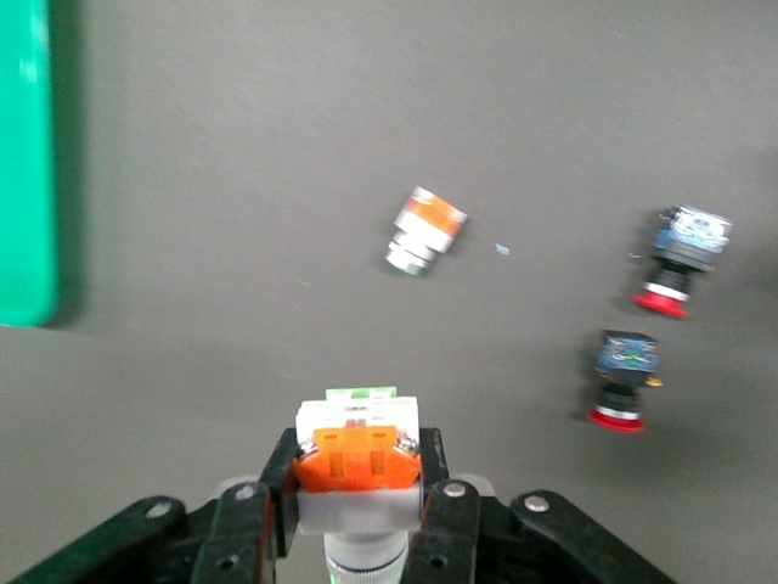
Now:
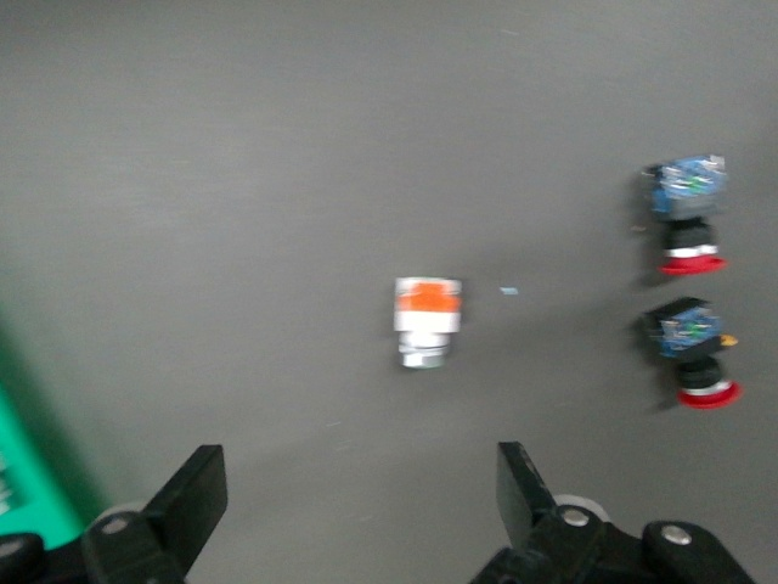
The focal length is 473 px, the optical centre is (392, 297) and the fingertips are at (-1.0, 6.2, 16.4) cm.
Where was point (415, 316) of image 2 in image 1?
[416, 221]
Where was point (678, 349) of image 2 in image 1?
[610, 367]
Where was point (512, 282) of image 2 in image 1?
[508, 244]
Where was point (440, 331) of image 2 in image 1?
[430, 246]
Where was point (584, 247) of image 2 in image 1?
[581, 247]
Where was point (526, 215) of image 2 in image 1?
[549, 194]
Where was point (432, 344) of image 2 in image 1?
[418, 254]
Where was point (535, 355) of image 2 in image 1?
[494, 315]
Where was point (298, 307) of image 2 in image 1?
[328, 168]
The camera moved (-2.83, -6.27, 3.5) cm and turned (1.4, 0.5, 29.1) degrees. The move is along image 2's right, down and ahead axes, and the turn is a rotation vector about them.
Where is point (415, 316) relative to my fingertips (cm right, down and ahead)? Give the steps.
Match in image 1: (416, 221)
Lens distortion: small
Without the rotation = (416, 221) rotated by (-1.4, -0.5, -29.1) degrees = (375, 231)
Disparity in y = 231 - 316 = -85 px
Pixels from centre = 231 - 297 = -66 px
Depth = (focal length × move down - pixels from centre × move ahead) / disparity = (473 × (-6.27) - (-66) × 3.5) / (-85) = (-2965.71 - (-231)) / (-85) = -2734.71 / (-85) = 32.2 cm
Right of the camera = (x - centre x) × depth / focal length = (415 - 392) × 32.2 / 473 = 1.6 cm
Down from the camera = (y - centre y) × depth / focal length = (316 - 297) × 32.2 / 473 = 1.3 cm
Offset = (right, down, depth) - fingertips = (1.6, 1.3, 32.2) - (-1.0, 6.2, 16.4) = (2.6, -4.9, 15.8) cm
Between the fingers? no
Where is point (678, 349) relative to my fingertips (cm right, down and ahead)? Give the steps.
Match in image 1: (610, 367)
Lens distortion: small
Without the rotation = (610, 367) rotated by (-1.4, -0.5, -29.1) degrees = (615, 264)
Disparity in y = 264 - 349 = -85 px
Pixels from centre = 264 - 297 = -33 px
Depth = (focal length × move down - pixels from centre × move ahead) / disparity = (473 × (-6.27) - (-33) × 3.5) / (-85) = (-2965.71 - (-115.5)) / (-85) = -2850.21 / (-85) = 33.5 cm
Right of the camera ≈ 20.5 cm
Down from the camera ≈ 3.8 cm
Offset = (right, down, depth) - fingertips = (20.5, 3.8, 33.5) - (-1.0, 6.2, 16.4) = (21.5, -2.4, 17.1) cm
Between the fingers? no
